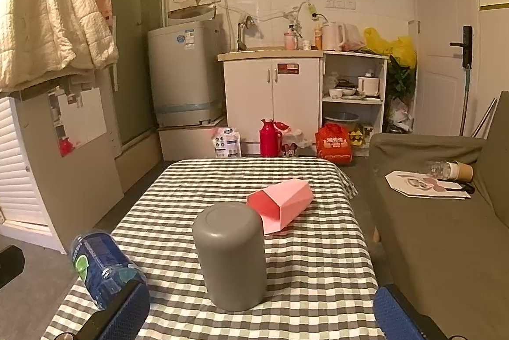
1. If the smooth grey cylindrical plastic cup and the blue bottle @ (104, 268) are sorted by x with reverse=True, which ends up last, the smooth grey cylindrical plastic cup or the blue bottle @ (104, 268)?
the blue bottle
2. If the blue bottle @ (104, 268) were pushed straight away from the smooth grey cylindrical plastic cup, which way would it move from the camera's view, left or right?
left
